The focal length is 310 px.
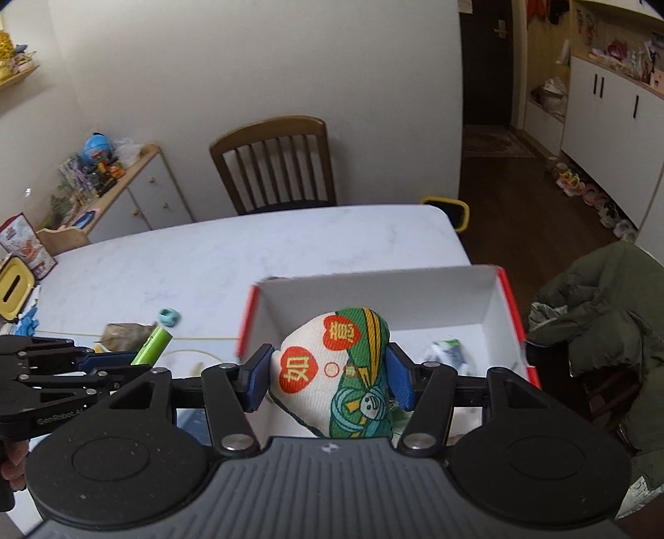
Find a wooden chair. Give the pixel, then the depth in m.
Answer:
(273, 165), 1.179 m

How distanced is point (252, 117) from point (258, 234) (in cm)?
75.4

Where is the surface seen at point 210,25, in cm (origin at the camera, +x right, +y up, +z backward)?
(-43.3, 91.6, -78.9)

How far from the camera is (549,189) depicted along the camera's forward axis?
1739mm

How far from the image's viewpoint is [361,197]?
136.5 centimetres

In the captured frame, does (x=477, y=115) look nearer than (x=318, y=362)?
No

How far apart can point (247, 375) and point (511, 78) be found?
3195 millimetres

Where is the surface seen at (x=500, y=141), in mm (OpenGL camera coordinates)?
(1511, 1191, -2255)

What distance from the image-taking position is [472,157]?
6.989 feet

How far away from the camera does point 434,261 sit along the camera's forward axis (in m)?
0.470

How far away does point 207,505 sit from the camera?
0.122 ft

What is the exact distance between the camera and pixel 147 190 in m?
1.085

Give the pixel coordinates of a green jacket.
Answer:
(601, 314)

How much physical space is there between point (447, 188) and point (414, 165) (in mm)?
206

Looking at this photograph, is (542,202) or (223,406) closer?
(223,406)

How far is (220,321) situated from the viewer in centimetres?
46.0

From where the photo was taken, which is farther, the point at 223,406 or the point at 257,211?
the point at 257,211

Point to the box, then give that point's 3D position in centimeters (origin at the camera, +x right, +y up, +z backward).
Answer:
(448, 290), at (13.6, -1.6, -33.6)

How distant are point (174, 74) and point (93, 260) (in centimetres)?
79.0

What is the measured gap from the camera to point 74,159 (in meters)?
0.936
